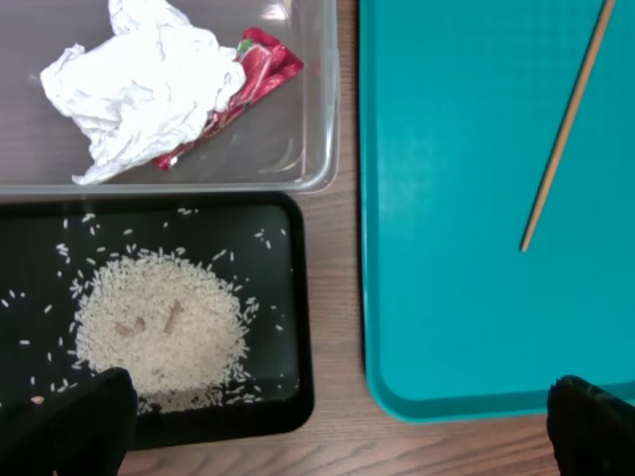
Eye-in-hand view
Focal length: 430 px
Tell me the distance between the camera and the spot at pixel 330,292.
37.1 cm.
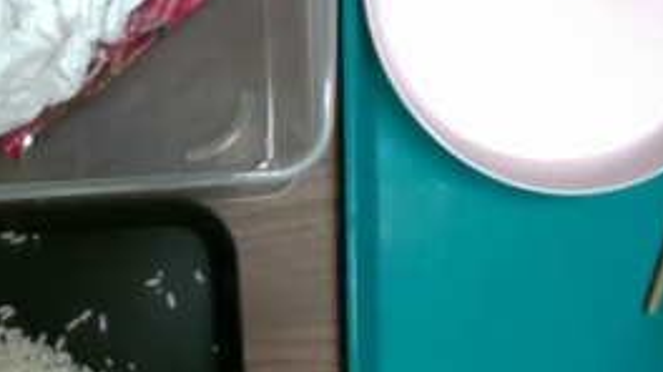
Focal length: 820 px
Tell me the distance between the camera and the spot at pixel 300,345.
36.4 cm.
